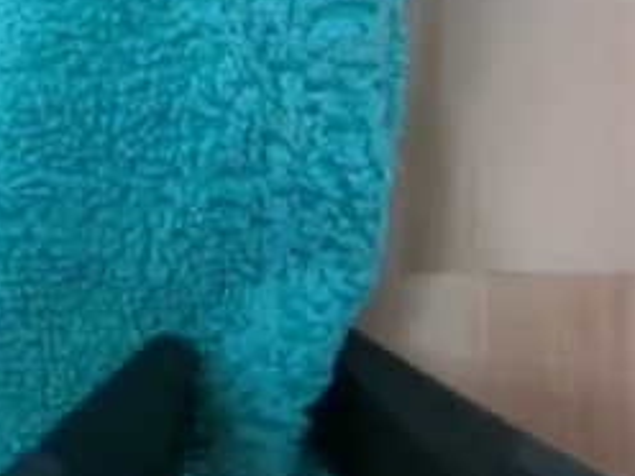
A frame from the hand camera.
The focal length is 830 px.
In this picture, how far from the camera is the spot at 267,405? [centimeters] Round it.
9
i need the depth for the spot at 154,229
[centimeters] Round it.
10
Length of the straight line joining the spot at 154,229 and the spot at 14,124? [centimeters] Round it.
2
is the spot at 21,6 closer than 6.7 cm to the camera
Write 1 for yes and 0 for no.
0
